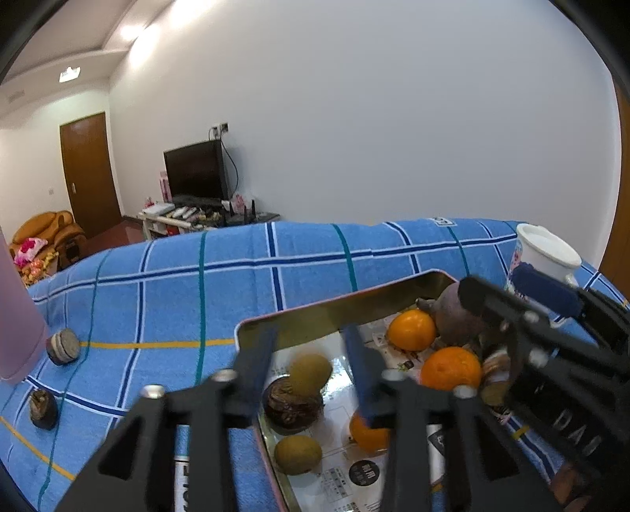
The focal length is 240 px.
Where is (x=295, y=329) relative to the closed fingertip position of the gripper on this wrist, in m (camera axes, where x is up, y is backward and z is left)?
(-0.013, -0.058, 0.010)

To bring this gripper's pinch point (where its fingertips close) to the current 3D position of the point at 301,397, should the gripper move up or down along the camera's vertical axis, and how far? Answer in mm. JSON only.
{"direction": "down", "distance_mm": 46}

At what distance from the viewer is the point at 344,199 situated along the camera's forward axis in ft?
4.132

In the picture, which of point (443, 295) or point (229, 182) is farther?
point (229, 182)

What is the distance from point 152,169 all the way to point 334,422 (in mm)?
2957

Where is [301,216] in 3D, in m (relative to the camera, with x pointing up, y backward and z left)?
(0.326, -1.457, 0.045)

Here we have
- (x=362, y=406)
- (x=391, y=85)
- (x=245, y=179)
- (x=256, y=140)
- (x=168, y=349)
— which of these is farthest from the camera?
(x=245, y=179)

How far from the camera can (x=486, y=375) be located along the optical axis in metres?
0.124

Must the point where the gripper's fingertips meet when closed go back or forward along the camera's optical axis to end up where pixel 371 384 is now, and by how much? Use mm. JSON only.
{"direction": "back", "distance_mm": 58}

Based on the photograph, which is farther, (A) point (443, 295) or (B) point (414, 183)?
(B) point (414, 183)

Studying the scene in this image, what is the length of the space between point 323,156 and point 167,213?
139.8 cm

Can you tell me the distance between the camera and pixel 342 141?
110.4 cm

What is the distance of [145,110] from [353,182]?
2553 millimetres

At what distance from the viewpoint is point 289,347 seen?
198mm

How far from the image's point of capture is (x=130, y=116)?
2001 millimetres

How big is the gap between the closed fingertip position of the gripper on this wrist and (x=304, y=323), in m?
0.059

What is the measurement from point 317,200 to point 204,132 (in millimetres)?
1114

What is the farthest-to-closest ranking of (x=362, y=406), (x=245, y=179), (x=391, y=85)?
1. (x=245, y=179)
2. (x=391, y=85)
3. (x=362, y=406)

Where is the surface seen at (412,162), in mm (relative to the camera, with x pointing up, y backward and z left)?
(504, -976, -487)

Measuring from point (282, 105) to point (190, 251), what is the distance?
129.4 centimetres

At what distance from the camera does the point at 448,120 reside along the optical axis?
0.781m

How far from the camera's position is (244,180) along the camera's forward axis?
5.076 ft

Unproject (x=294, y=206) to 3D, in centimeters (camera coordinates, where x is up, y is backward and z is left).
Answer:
(38.5, -144.6, 8.3)

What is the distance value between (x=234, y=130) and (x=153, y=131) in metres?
1.332

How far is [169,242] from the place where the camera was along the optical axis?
0.838 feet

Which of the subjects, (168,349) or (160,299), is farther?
(160,299)

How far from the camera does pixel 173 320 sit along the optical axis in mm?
214
